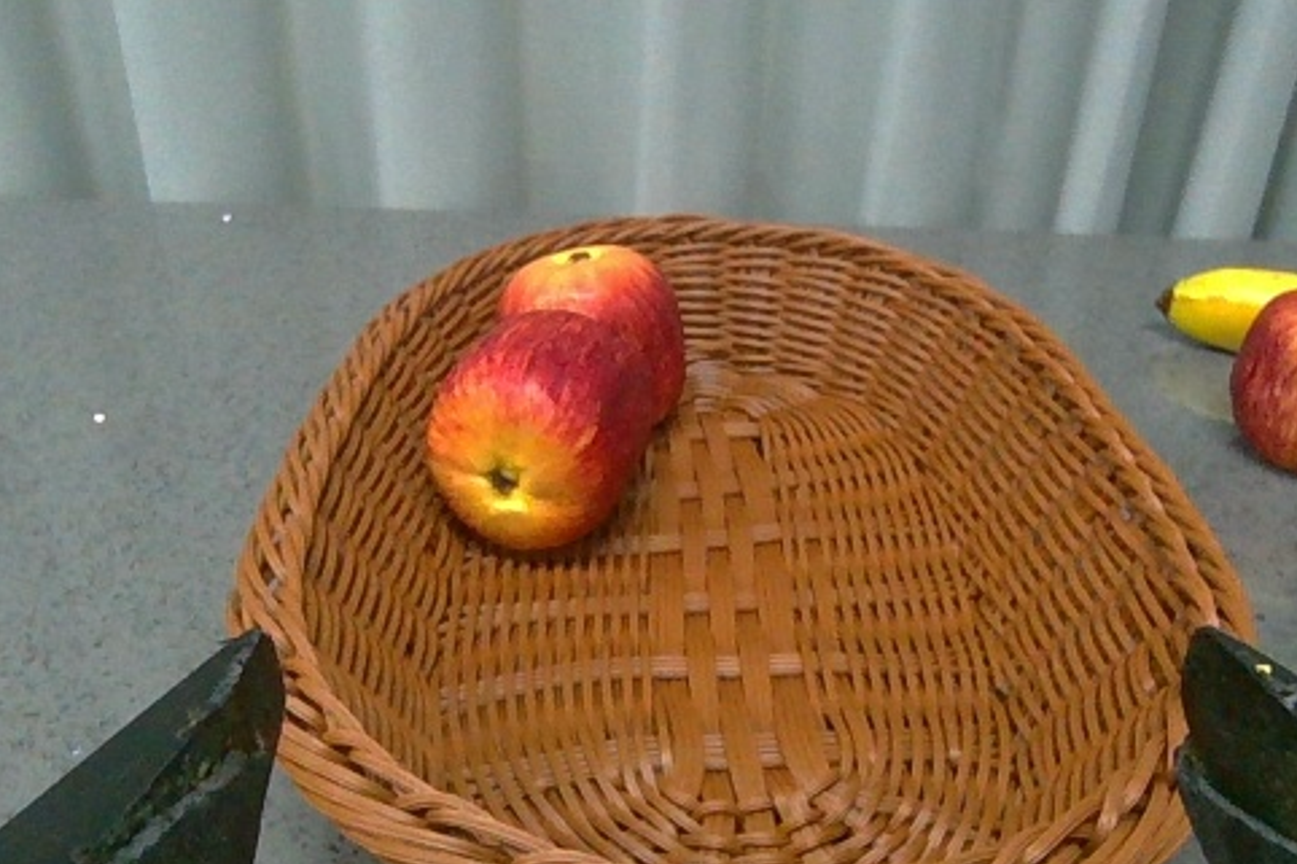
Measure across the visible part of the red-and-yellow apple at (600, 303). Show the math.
Actual span ≈ 6.3 cm
Opposite edges: (535, 260), (685, 360)
Span in pixels = √((685 - 535)² + (360 - 260)²) = 180 px
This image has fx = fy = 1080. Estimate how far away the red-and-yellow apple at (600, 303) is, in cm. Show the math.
Depth = focal length · actual span / span in pixels = 1080 · 6.3 / 180 = 37.8 cm
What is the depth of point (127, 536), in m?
0.369
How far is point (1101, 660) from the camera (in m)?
0.262
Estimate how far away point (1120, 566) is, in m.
0.275
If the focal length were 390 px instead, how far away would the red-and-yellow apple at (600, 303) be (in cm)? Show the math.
Depth = focal length · actual span / span in pixels = 390 · 6.3 / 180 = 13.7 cm
